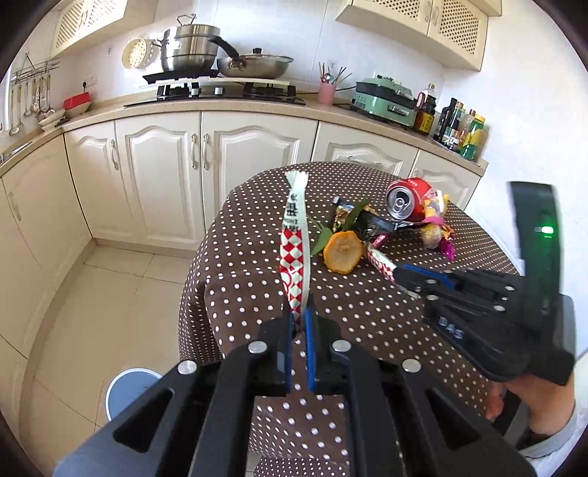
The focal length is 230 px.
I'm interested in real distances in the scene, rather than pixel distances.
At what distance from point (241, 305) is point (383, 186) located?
376 mm

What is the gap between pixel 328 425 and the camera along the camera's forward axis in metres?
0.115

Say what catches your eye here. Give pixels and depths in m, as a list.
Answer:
- long red-and-white checked wrapper (294, 239): 0.107 m
- pale blue bin (129, 396): 0.431 m
- table (368, 312): 0.193 m

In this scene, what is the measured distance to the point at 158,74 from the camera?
611mm

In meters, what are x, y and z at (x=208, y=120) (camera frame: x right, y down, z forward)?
(-0.298, -0.430, 0.647)

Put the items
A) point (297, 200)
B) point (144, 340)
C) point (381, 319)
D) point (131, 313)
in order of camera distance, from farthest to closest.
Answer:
point (131, 313) > point (144, 340) > point (381, 319) > point (297, 200)

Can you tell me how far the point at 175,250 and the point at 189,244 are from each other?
0.383ft

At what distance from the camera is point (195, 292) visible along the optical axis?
0.209m

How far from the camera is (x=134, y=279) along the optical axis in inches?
36.75

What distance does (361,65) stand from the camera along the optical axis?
920 millimetres

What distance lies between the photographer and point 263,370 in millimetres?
71

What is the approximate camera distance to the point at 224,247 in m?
0.228

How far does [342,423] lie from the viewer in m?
0.116

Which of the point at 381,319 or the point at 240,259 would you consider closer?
the point at 381,319

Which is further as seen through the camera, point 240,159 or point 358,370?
point 240,159

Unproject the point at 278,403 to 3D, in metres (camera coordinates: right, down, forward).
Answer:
(-0.012, 0.107, 0.126)

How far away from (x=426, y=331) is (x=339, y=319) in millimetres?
92

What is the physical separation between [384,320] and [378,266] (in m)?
0.059
